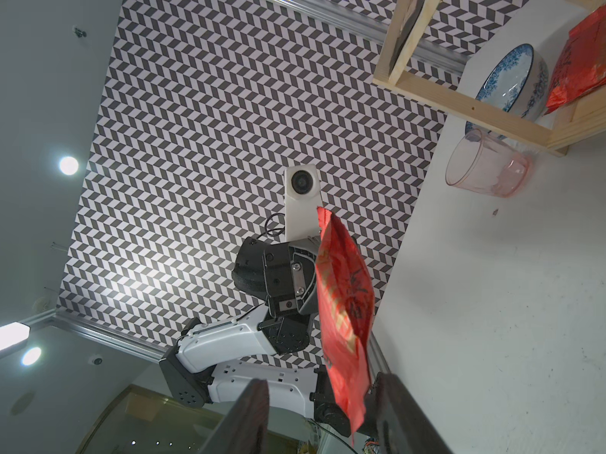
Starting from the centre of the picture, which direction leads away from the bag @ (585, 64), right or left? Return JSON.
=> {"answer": "left"}
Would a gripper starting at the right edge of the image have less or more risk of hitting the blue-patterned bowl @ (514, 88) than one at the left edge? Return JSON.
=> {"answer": "more"}
